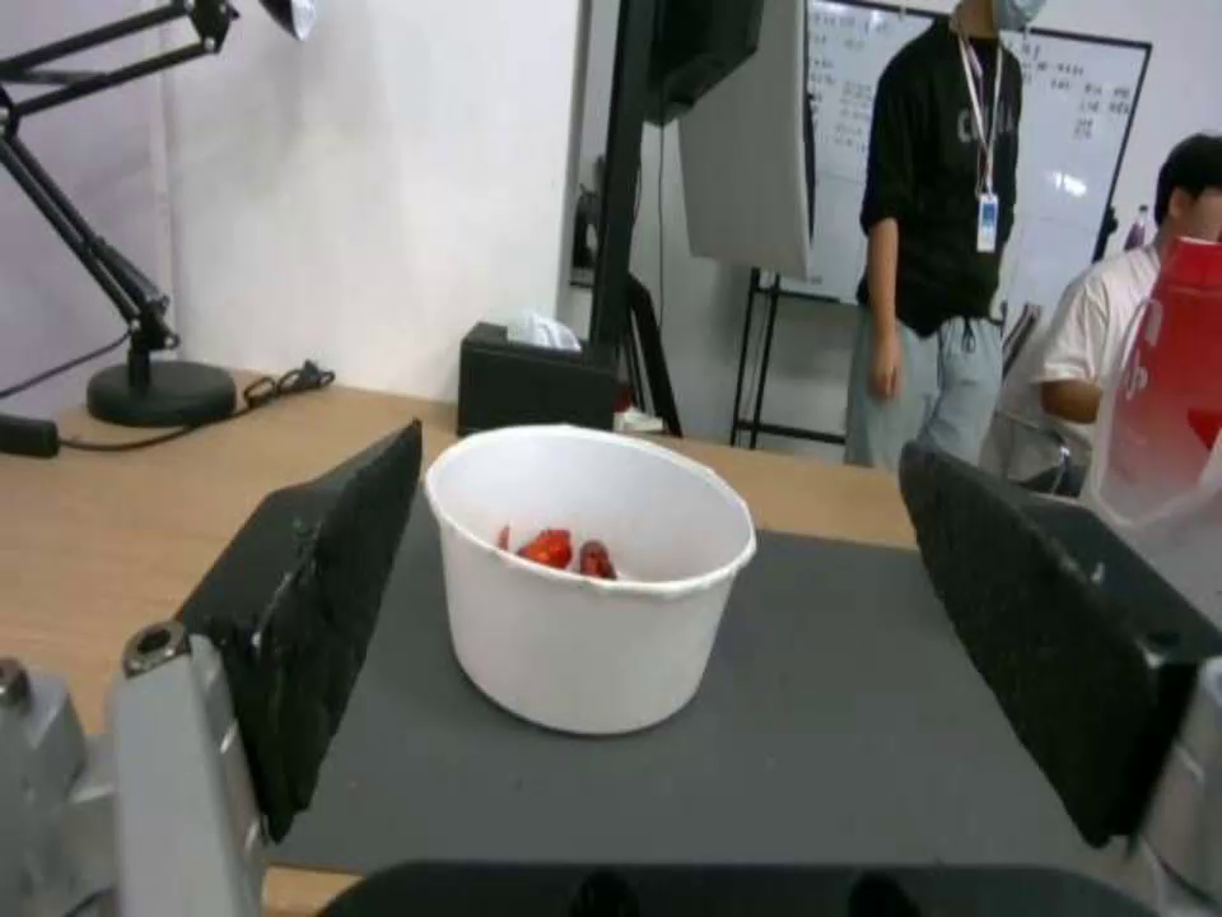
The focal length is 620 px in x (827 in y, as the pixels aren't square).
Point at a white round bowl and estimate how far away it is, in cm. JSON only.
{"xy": [588, 595], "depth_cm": 35.2}
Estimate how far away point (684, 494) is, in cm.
52.3
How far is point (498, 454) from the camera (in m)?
0.518
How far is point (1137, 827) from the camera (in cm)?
7.9
